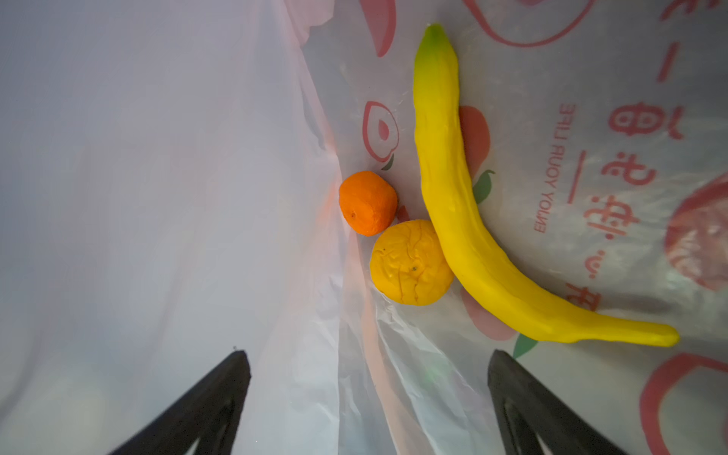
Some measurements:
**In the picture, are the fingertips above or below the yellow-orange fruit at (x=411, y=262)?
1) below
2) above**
1

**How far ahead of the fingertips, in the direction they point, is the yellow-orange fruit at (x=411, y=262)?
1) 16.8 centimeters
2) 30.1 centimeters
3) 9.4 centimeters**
3

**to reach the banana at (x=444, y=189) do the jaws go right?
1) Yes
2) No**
1

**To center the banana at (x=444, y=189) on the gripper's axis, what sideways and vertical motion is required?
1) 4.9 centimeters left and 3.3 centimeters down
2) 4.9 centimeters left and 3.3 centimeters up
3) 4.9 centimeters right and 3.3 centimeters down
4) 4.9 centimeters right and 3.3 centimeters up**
4

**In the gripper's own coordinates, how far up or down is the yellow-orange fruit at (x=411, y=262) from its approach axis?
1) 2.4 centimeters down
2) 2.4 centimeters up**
1

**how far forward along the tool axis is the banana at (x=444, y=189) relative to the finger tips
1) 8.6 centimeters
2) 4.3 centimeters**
1

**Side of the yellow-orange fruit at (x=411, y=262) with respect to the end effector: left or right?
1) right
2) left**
1

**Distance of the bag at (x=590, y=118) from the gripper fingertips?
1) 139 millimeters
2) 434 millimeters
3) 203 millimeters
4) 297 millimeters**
1

